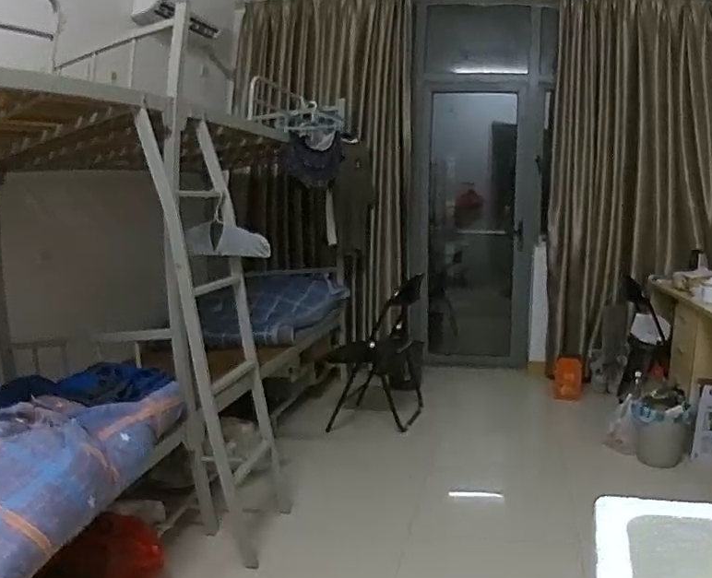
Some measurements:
**Question:** Quick one: depth of pixel [632, 461]?
A. 2.24 m
B. 3.21 m
C. 4.61 m
**Answer:** A.

**Question:** Tell me how far into the scene pixel [300, 207] sits, measured from the camera.
A. 2.09 m
B. 3.88 m
**Answer:** B.

**Question:** Tell me whether pixel [686, 432] is closer to the camera than pixel [558, 350].
A. Yes
B. No
**Answer:** A.

**Question:** If you measured from the camera, how much farther would pixel [386, 72] be than pixel [48, 529]?
A. 8.13 m
B. 4.72 m
C. 1.59 m
D. 2.74 m
**Answer:** D.

**Question:** Between pixel [558, 350] and pixel [686, 432], what's the distance?
A. 2.40 m
B. 0.80 m
C. 1.38 m
**Answer:** C.

**Question:** How far into the scene is pixel [405, 205], counting from the camera?
A. 2.06 m
B. 3.80 m
C. 7.00 m
**Answer:** B.

